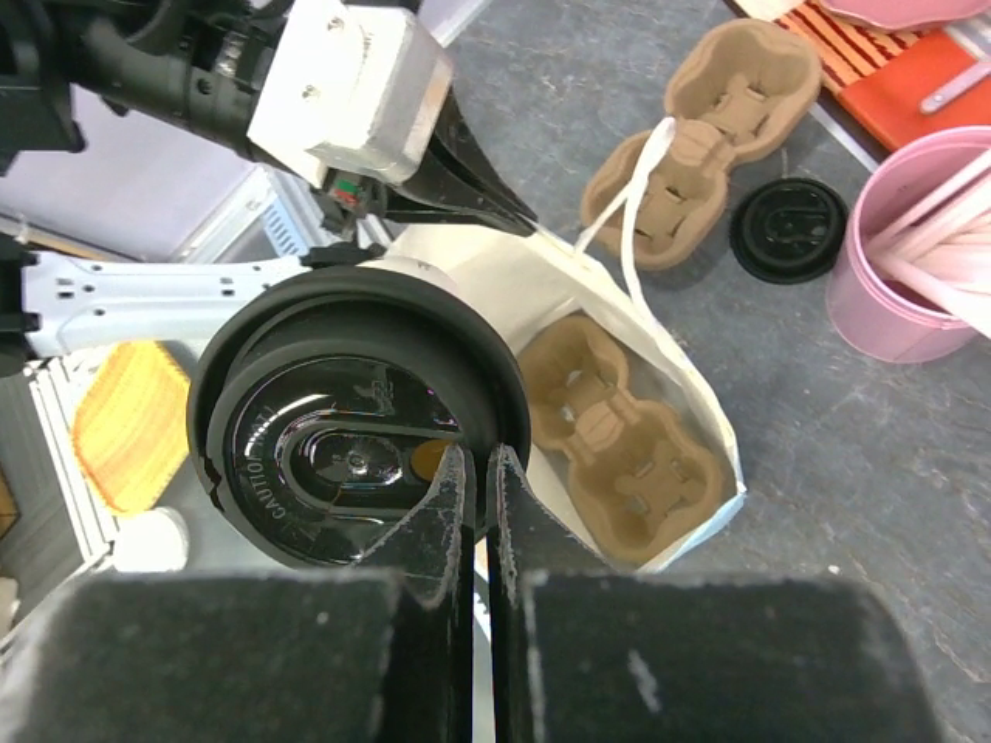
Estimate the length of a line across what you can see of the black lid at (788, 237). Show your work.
Real size ≈ 8.6 cm
Edges: (788, 178), (788, 284)
Apparent size = 284 - 178 = 106 px
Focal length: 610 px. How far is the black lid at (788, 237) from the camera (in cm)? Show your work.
Distance from the camera = focal length * real size / apparent size = 610 * 8.6 / 106 = 49.5 cm
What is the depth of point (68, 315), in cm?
40.9
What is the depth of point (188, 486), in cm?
73.0
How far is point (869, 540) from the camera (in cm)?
44.8
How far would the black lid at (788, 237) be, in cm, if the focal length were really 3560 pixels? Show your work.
Distance from the camera = focal length * real size / apparent size = 3560 * 8.6 / 106 = 288.8 cm
